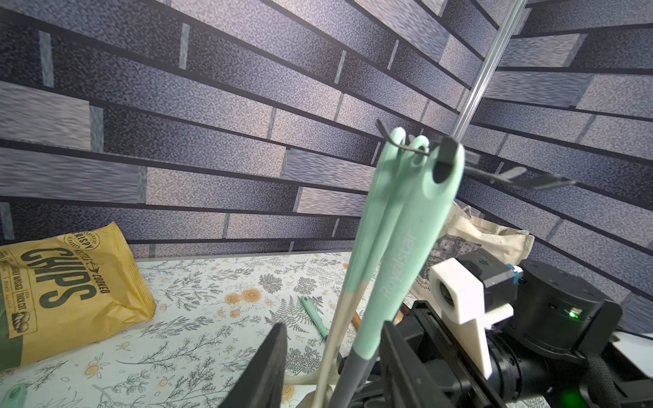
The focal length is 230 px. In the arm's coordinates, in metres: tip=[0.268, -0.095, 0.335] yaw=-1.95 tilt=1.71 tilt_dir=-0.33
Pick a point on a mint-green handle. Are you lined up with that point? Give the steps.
Mint-green handle: at (400, 259)
Spot straight below the gripper: below the image
Gap right in the image ≈ 0.030 m
Gap up in the image ≈ 0.028 m
Image right, in the arm's axes = (cos(yaw), sin(yaw)) = (cos(-1.95), sin(-1.95)) = (-0.370, -0.929)
Image up, in the arm's axes = (-sin(yaw), cos(yaw)) = (0.929, -0.370)
Move = gap right × image right + gap up × image up = 0.030 × (-0.370, -0.929) + 0.028 × (0.929, -0.370) = (0.015, -0.038) m
New position = tip + move = (0.268, -0.095) + (0.015, -0.038) = (0.283, -0.133) m
Length of the move = √(0.015² + (-0.038)²) = 0.041 m
Lined up (within 0.02 m)? 0.041 ≥ 0.02, so no
